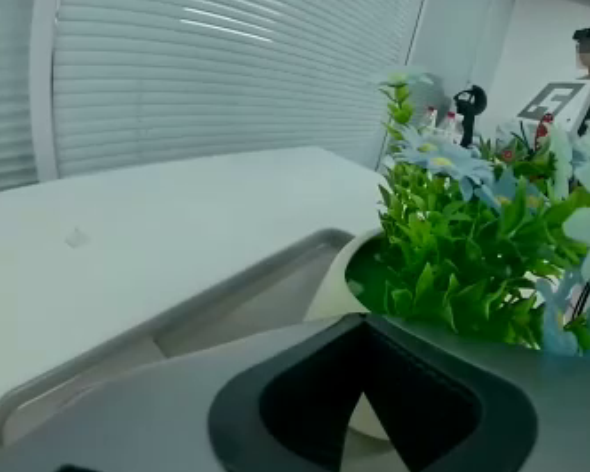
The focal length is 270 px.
Depth comparison of the surface at <541, 62> and the surface at <249, 298>: the farther is the surface at <541, 62>.
Depth comparison of the surface at <205, 0> and the surface at <518, 61>: the farther is the surface at <518, 61>.
Depth comparison of the surface at <311, 290> and the surface at <486, 66>: the farther is the surface at <486, 66>.
From where the picture was taken, the surface at <564, 4> is about 121 centimetres away.
